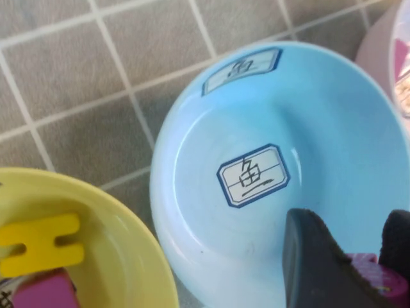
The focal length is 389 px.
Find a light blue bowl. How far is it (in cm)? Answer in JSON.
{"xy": [320, 128], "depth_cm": 20.7}
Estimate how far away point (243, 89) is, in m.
0.196
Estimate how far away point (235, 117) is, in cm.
20.5
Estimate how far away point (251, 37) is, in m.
0.217
